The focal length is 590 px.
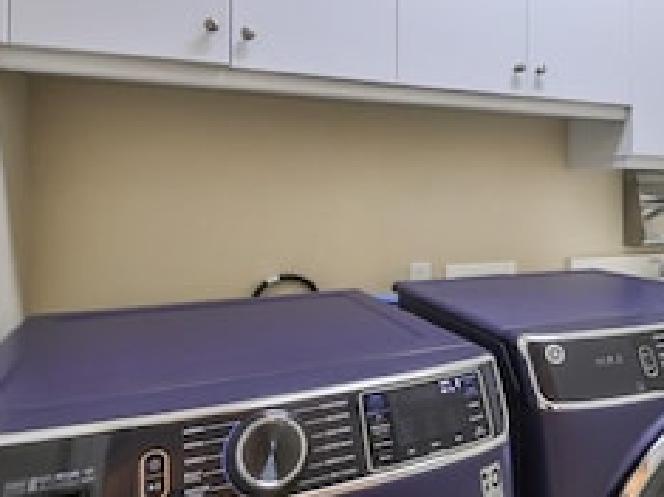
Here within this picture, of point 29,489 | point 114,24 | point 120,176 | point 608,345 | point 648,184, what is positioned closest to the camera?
point 29,489

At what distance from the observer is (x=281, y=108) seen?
169 centimetres

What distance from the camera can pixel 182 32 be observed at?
129 centimetres

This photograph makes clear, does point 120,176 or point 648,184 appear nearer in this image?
point 120,176

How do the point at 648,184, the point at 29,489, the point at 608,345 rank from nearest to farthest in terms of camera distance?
the point at 29,489 → the point at 608,345 → the point at 648,184

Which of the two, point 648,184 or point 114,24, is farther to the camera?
point 648,184

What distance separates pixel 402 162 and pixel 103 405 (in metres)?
1.24

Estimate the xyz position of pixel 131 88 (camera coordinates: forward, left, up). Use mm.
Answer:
(1606, 473, 426)

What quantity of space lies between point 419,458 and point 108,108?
4.08 feet

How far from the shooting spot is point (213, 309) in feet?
4.42

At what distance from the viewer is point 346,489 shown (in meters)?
0.69

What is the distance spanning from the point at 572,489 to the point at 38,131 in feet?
4.68

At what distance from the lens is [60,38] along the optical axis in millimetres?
1242

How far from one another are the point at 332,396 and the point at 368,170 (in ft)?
3.65

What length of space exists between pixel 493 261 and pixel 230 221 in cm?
83

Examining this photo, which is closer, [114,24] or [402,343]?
[402,343]

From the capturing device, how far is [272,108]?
5.52 ft

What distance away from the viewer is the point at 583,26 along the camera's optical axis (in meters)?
1.57

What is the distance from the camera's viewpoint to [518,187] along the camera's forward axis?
1895 millimetres

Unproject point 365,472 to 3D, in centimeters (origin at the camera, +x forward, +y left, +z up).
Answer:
(71, -5, -25)

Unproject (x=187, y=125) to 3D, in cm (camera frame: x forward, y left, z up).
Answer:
(164, 34, 34)

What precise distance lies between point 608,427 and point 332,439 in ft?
1.44

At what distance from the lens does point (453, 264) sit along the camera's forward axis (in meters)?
1.85
